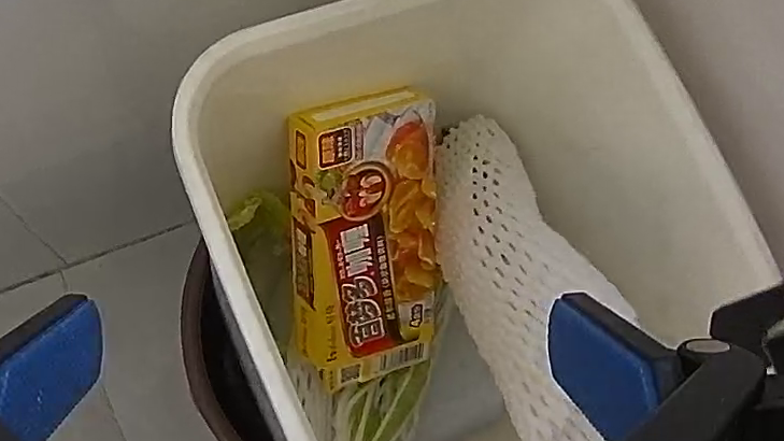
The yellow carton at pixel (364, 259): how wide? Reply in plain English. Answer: About 6.7 cm.
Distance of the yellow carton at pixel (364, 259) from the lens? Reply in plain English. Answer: Maybe 36.8 cm.
